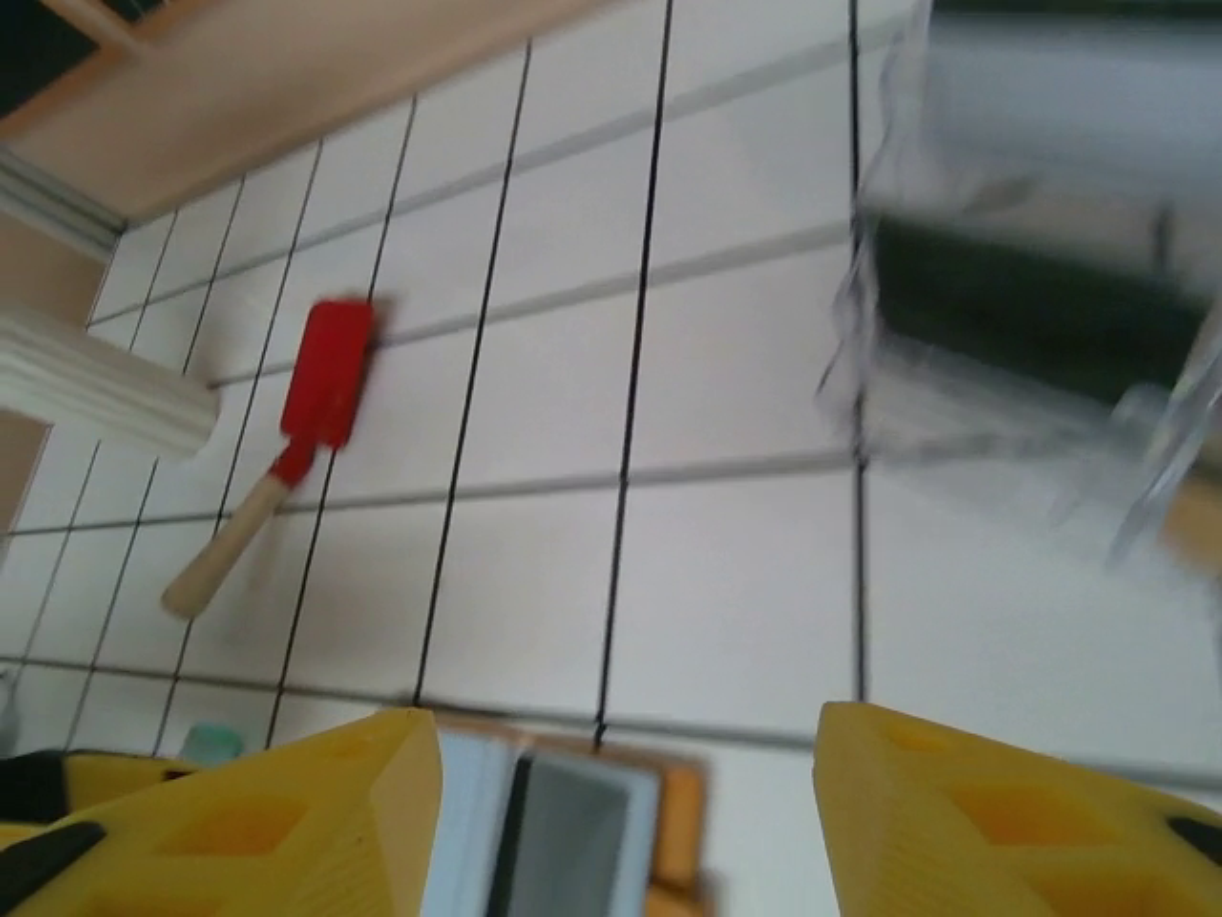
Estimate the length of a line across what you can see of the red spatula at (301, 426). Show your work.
Real span ≈ 18.7 cm
Opposite edges: (213, 596), (367, 302)
Span in the image = √((367 - 213)² + (596 - 302)²) = 332 px
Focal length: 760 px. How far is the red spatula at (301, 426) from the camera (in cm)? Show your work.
Distance = focal length · real span / span in the image = 760 · 18.7 / 332 = 42.8 cm
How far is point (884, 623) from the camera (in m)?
0.25
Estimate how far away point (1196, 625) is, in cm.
20.9
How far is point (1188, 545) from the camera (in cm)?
20.3
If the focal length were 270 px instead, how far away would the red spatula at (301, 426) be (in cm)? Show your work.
Distance = focal length · real span / span in the image = 270 · 18.7 / 332 = 15.2 cm
